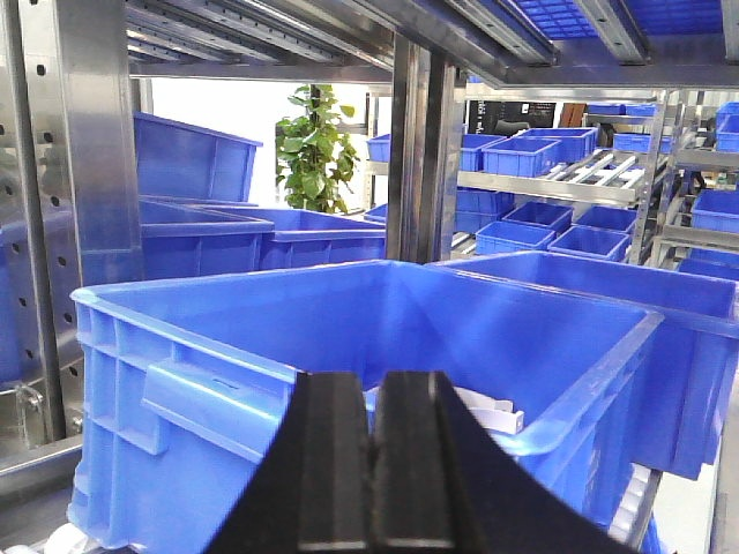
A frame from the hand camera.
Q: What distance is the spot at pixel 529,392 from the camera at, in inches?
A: 24.4in
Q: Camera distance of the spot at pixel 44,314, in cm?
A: 48.4cm
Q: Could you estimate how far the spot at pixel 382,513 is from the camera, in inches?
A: 3.0in
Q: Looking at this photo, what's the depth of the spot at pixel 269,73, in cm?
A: 125.4cm
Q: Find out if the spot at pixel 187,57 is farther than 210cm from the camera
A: no
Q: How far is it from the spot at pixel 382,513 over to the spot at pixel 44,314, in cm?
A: 49.0cm
